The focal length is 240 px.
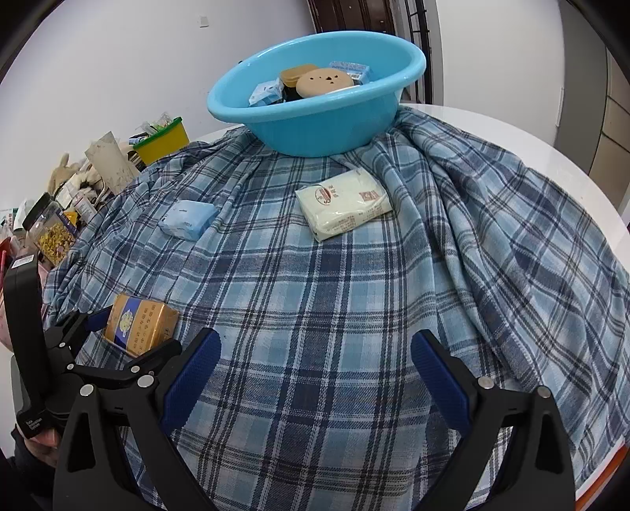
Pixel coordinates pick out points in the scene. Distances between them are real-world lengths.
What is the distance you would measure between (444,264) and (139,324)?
25.1 centimetres

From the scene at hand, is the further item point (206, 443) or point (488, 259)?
point (488, 259)

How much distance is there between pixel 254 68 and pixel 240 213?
288 millimetres

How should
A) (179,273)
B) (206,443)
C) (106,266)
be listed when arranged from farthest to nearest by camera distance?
(106,266) > (179,273) > (206,443)

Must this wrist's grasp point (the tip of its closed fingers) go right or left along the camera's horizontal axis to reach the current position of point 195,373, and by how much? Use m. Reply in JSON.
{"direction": "left", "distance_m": 0.049}

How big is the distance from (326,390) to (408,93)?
3.809 meters

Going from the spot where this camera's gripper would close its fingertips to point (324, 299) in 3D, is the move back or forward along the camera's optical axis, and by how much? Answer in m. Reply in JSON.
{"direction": "forward", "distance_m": 0.046}

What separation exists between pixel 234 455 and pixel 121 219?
426mm

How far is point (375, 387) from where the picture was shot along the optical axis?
0.129 metres

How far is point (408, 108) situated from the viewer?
0.294 m

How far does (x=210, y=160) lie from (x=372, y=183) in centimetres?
25.8

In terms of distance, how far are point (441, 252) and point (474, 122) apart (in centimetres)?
38.2

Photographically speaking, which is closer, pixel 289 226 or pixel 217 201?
pixel 289 226

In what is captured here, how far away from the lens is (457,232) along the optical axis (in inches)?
6.35

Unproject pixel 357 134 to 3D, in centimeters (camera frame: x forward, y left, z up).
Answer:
(26.2, -5.3, 15.7)

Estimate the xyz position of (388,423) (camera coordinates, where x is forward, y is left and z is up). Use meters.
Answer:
(0.111, -0.042, -0.092)

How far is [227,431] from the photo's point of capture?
0.408 feet

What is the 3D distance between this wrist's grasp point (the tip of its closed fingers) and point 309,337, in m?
0.031

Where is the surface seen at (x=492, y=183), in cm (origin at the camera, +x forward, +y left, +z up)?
(20.4, -19.8, 8.8)

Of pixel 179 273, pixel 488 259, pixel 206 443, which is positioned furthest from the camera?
pixel 179 273

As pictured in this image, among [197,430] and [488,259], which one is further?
[488,259]

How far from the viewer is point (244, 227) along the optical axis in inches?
9.75

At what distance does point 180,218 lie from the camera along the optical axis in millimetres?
242

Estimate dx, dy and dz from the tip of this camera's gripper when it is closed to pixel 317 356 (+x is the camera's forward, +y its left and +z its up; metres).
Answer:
(0.020, -0.002, -0.024)

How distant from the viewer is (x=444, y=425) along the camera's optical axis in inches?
3.82

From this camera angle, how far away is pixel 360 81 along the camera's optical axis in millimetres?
288

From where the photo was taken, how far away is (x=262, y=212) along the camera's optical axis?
0.256 metres
